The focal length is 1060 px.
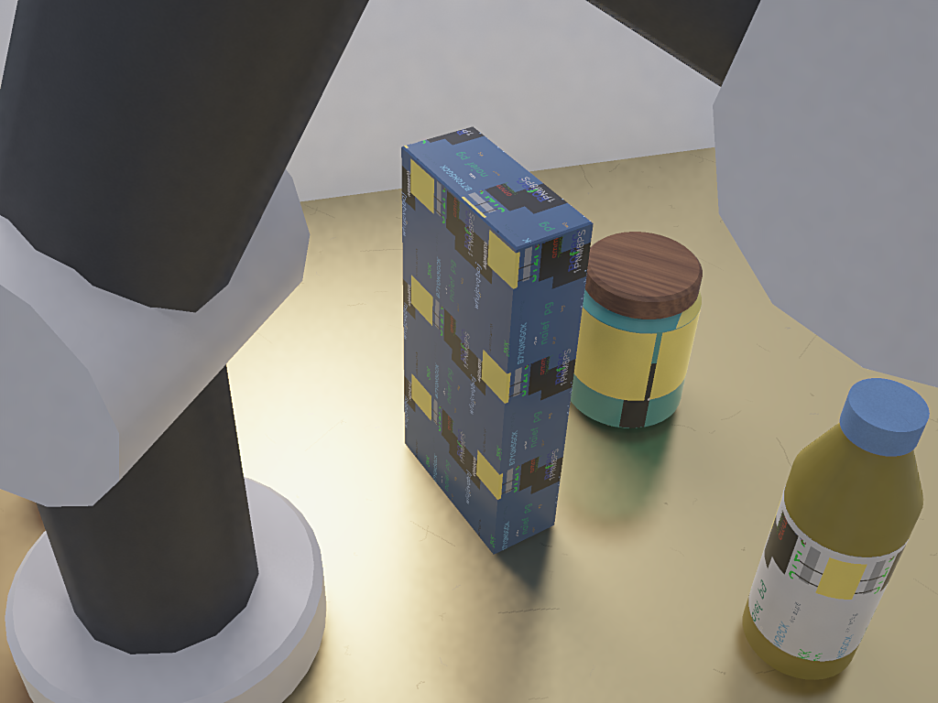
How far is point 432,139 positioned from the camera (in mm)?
470

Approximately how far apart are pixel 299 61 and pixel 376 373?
15.04 inches

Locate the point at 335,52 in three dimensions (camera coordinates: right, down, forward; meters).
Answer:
(-0.034, -0.076, 0.272)

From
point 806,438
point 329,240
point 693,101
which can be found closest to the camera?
point 806,438

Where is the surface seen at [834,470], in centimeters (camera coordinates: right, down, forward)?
(14.3, 4.6, 41.7)

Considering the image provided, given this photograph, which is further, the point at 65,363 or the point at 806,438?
the point at 806,438

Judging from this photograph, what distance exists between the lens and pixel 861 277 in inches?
8.27

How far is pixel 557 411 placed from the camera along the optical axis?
0.488 metres

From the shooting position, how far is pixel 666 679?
0.480 m

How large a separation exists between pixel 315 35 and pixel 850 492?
27.8 cm

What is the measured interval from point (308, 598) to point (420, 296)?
14.7 cm

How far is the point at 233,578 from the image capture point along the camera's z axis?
17.43 inches

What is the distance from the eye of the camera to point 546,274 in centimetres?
42.8

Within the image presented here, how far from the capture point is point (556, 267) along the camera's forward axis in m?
0.429

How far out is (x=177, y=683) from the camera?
43.2cm

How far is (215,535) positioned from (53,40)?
0.220m

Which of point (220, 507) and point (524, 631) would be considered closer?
point (220, 507)
